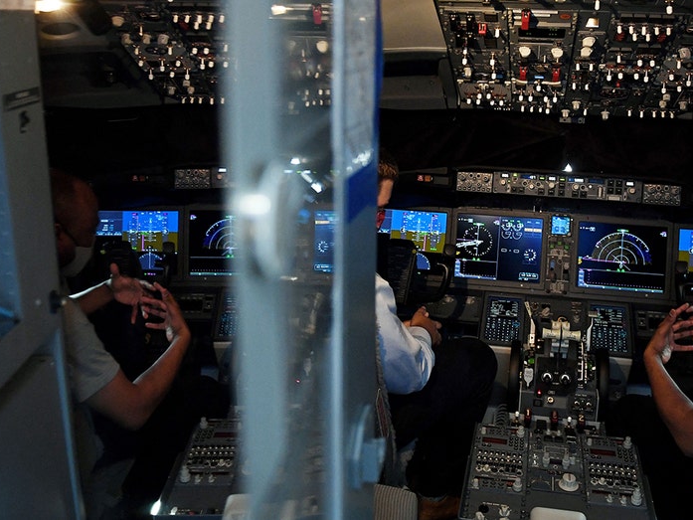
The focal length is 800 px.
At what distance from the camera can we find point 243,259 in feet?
2.12

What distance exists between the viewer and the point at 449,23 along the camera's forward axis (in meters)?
3.62

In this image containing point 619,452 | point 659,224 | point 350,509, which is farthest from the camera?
point 659,224

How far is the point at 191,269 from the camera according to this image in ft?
15.2

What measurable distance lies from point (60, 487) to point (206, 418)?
3.88 feet

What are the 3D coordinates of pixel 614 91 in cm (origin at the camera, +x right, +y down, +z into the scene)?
(141, -89, 419)

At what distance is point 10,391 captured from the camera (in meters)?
1.54

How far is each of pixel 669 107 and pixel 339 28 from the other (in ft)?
13.2

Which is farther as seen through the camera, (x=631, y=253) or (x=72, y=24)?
(x=631, y=253)

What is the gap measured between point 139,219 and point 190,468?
2.32 m

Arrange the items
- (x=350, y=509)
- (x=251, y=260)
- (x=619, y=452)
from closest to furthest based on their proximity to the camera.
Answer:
(x=251, y=260)
(x=350, y=509)
(x=619, y=452)

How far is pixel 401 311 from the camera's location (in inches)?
175

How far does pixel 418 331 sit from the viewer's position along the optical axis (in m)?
2.99

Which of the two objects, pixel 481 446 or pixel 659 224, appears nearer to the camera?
pixel 481 446

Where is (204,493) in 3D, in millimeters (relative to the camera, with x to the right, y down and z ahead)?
(-432, 711, 2456)

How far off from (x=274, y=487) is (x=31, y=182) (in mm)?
1108

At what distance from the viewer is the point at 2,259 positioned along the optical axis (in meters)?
1.53

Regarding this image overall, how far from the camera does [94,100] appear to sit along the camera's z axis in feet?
15.1

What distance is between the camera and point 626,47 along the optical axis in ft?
11.9

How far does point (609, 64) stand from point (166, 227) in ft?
8.35

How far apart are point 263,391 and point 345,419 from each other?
0.77 ft

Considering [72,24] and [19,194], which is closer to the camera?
[19,194]

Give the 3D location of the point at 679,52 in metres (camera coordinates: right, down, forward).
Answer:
(1.52, -0.95, 3.63)
